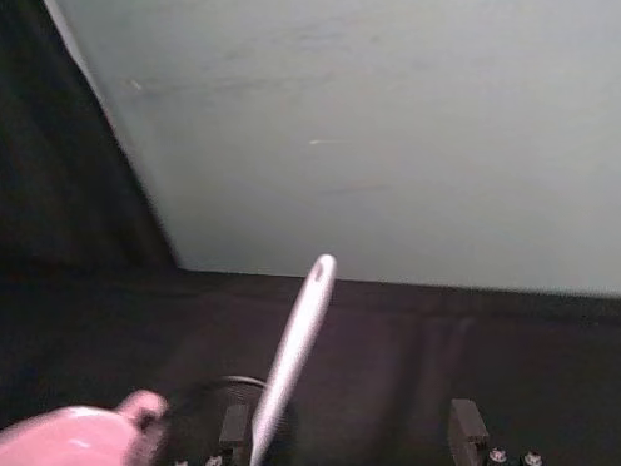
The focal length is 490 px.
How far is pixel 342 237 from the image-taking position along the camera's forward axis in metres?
0.879

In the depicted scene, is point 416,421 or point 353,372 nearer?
point 416,421

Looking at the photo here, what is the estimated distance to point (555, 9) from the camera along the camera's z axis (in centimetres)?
56.1

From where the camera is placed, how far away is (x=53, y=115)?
887 mm

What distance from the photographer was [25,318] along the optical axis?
24.66 inches

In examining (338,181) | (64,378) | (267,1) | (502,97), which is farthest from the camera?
(338,181)

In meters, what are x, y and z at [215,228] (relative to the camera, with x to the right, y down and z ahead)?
(-0.190, -0.009, 0.999)

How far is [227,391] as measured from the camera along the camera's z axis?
29.8cm

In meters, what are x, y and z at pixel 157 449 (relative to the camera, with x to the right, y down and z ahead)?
(-0.088, 0.124, 0.282)

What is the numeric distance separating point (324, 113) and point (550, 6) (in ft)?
1.081

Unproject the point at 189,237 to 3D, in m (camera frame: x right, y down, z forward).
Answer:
(-0.255, 0.009, 1.046)

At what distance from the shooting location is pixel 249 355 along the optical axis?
47.1 cm

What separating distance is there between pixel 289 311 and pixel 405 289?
0.386 ft

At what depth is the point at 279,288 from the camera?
1.767 ft

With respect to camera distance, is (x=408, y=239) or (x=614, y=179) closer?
(x=614, y=179)

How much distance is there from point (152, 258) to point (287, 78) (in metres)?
0.502

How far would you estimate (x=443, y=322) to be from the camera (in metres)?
0.430

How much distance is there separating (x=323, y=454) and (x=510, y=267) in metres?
0.530

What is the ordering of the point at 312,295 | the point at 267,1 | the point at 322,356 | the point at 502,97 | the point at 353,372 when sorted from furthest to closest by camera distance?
the point at 267,1 → the point at 502,97 → the point at 322,356 → the point at 353,372 → the point at 312,295

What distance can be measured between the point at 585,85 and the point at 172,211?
0.768m

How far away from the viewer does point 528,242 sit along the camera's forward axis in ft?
2.430

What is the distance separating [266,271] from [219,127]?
0.311 meters

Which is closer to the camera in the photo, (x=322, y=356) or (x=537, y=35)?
(x=322, y=356)
